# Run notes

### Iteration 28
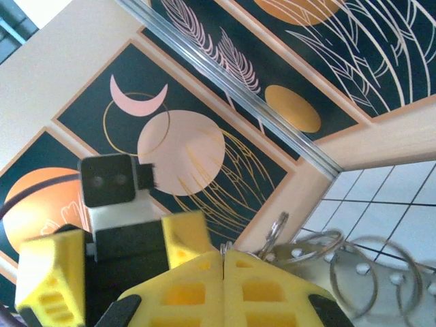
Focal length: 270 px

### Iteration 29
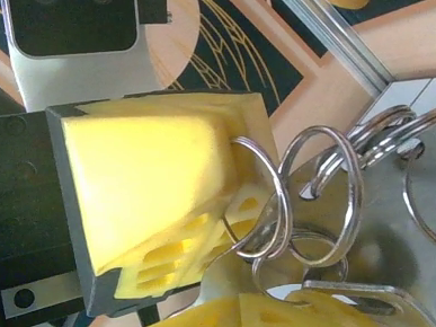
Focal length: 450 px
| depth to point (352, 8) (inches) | 27.7 |
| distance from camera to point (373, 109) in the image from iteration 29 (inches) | 29.3 |
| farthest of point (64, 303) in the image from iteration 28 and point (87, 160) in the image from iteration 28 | point (87, 160) in the image from iteration 28 |
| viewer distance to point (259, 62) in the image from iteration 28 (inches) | 25.3 |
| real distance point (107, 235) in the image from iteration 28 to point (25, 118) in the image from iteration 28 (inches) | 28.2 |
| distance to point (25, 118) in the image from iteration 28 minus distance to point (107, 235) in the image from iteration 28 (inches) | 20.9 |
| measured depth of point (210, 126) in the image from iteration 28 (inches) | 31.5 |
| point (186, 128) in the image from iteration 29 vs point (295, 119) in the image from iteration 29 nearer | point (186, 128) in the image from iteration 29 |
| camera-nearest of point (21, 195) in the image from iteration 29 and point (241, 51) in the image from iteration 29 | point (21, 195) in the image from iteration 29 |
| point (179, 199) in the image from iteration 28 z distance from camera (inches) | 30.3 |
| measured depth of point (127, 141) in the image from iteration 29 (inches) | 3.4 |
